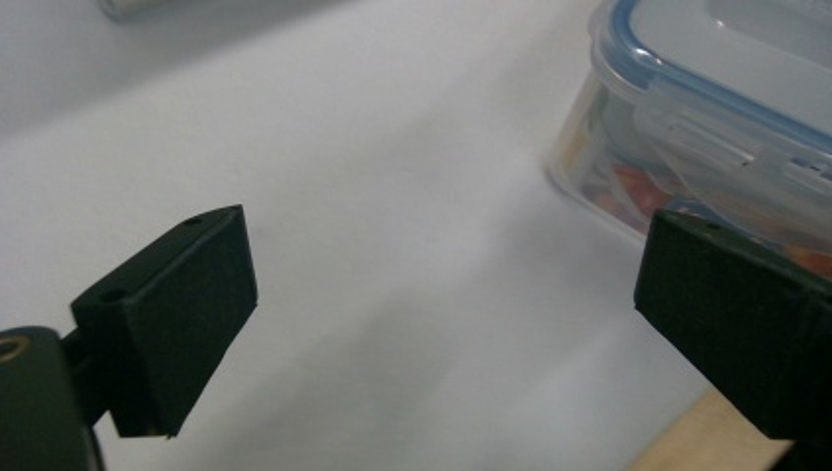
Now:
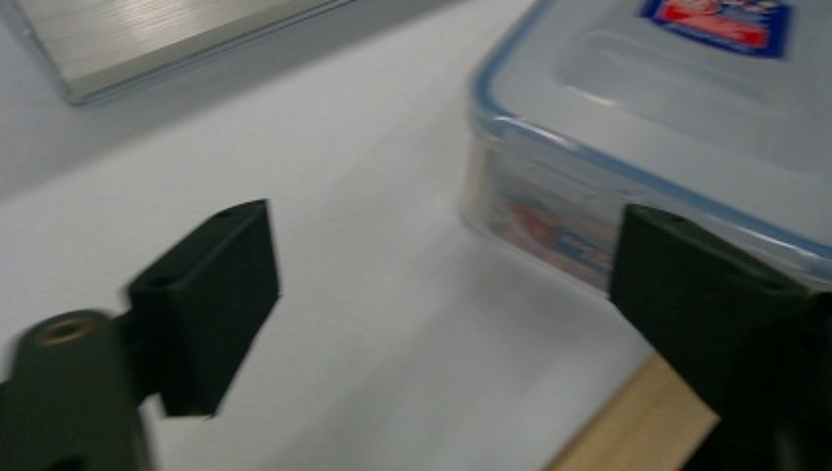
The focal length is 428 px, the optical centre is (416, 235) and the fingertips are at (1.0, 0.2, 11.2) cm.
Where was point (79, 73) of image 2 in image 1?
out of view
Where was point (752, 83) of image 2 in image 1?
out of view
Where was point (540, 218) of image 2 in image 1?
[655, 185]
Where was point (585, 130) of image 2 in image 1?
[748, 80]
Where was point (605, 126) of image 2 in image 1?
[766, 75]
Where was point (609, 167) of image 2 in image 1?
[783, 131]
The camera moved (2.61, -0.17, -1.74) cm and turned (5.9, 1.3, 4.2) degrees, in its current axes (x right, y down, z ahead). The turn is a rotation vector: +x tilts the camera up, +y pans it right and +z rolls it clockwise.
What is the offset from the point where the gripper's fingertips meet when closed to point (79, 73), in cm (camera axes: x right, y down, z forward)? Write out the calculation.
Match in image 1: out of view, so can't triangulate
Depth by eye ≈ 21.5 cm
Right of the camera ≈ -17.1 cm
Down from the camera ≈ -8.3 cm
Offset = (right, down, depth) - fingertips = (-17.1, -8.3, 21.5) - (1.0, 0.2, 11.2) = (-18.1, -8.5, 10.3) cm
Between the fingers? no
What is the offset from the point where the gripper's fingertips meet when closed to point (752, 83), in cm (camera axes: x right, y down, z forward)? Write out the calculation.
Match in image 1: out of view, so can't triangulate
Depth by eye ≈ 13.9 cm
Right of the camera ≈ 11.1 cm
Down from the camera ≈ -5.0 cm
Offset = (right, down, depth) - fingertips = (11.1, -5.0, 13.9) - (1.0, 0.2, 11.2) = (10.1, -5.2, 2.7) cm
Between the fingers? no
